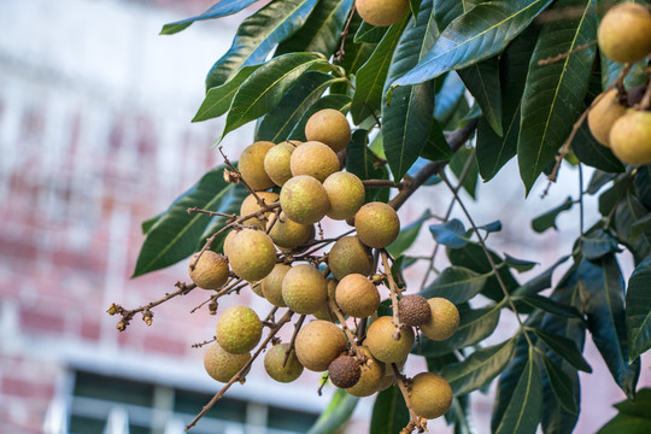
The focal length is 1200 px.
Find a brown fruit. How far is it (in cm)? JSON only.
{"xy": [320, 345], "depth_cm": 59.7}
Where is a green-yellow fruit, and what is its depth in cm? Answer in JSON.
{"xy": [604, 116], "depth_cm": 52.5}
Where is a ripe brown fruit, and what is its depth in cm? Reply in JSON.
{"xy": [239, 329], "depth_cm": 60.9}
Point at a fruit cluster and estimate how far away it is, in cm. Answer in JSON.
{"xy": [320, 276], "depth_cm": 61.2}
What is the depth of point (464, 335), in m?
0.787
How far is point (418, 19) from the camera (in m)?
0.671
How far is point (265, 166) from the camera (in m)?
0.646
